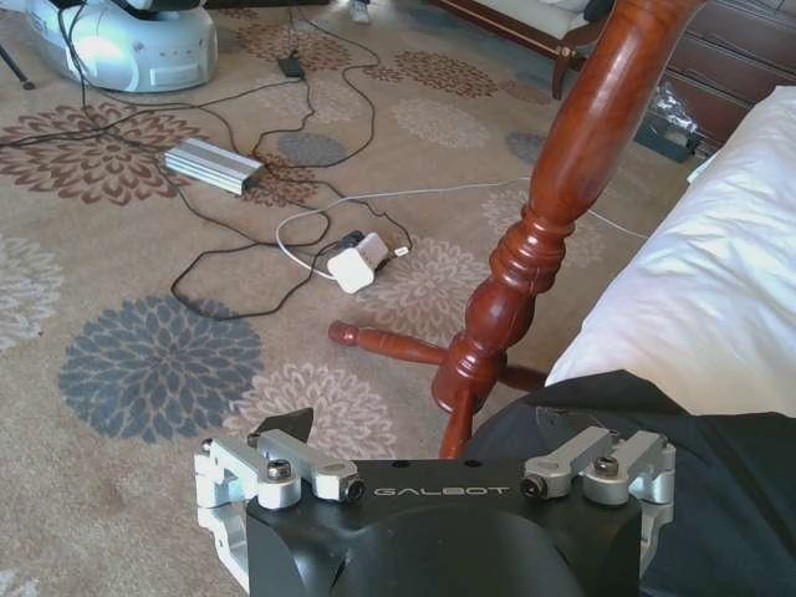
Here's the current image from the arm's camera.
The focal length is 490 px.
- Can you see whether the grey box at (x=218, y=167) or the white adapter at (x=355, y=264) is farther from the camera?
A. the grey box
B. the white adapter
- A.
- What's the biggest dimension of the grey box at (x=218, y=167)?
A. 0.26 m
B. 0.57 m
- A.
